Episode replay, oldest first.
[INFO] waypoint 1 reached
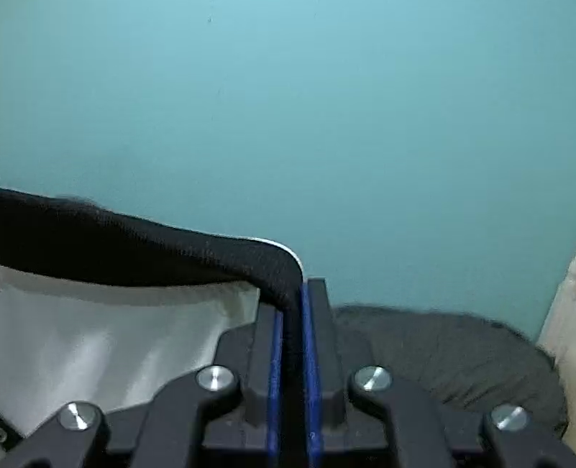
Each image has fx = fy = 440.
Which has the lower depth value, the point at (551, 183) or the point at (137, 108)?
point at (551, 183)

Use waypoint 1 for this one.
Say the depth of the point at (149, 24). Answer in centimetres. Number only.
115.6

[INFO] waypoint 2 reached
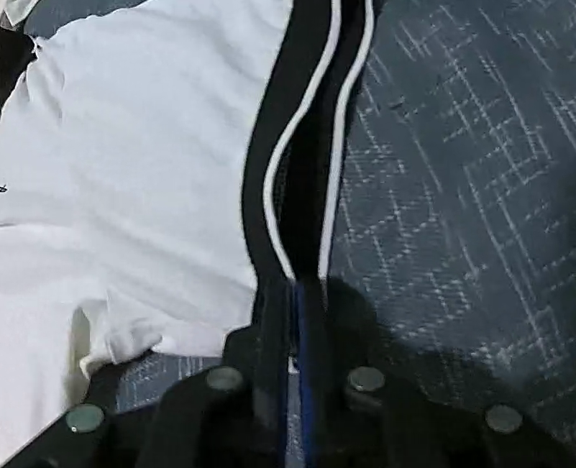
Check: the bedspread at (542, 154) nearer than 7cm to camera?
No.

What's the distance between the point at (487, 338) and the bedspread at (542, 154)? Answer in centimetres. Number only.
4.7

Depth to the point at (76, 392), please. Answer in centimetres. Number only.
15.6

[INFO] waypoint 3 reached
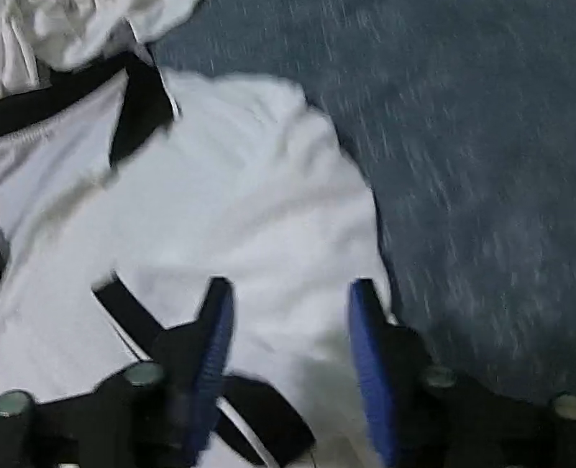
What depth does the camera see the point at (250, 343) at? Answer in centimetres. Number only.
17.3

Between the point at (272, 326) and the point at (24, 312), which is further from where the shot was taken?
point at (24, 312)

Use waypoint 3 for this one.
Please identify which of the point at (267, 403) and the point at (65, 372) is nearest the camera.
point at (267, 403)

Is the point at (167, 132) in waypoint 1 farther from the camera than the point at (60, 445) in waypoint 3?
Yes.

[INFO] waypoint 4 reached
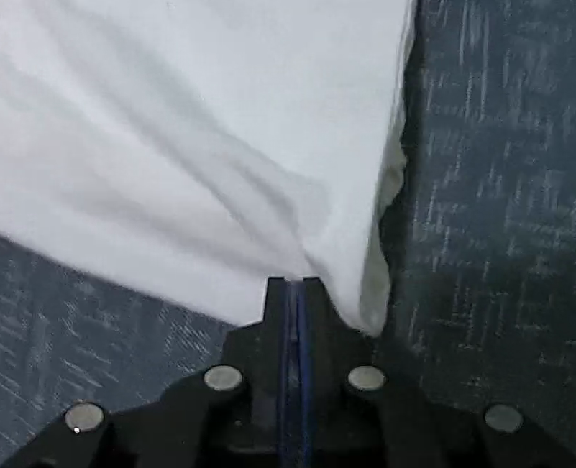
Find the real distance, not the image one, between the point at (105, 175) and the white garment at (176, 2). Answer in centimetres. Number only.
7.6

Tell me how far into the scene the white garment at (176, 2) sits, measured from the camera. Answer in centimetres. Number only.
15.9

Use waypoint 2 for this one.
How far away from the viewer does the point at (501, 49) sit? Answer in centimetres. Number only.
10.9

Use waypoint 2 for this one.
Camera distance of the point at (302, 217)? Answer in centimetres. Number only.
13.2

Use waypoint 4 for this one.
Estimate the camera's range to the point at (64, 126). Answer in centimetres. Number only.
15.8

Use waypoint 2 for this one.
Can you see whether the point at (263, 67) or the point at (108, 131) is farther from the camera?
point at (108, 131)

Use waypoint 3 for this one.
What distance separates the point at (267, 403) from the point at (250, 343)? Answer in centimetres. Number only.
3.9

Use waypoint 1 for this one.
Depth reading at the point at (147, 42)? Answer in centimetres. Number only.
117.0

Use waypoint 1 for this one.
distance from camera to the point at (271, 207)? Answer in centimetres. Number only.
121.8

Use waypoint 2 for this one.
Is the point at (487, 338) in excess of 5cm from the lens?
Yes.

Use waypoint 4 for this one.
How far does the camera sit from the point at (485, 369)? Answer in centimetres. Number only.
11.7

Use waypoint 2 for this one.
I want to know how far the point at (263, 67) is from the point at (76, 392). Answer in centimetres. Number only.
14.7

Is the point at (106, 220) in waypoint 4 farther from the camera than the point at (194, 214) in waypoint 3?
No.

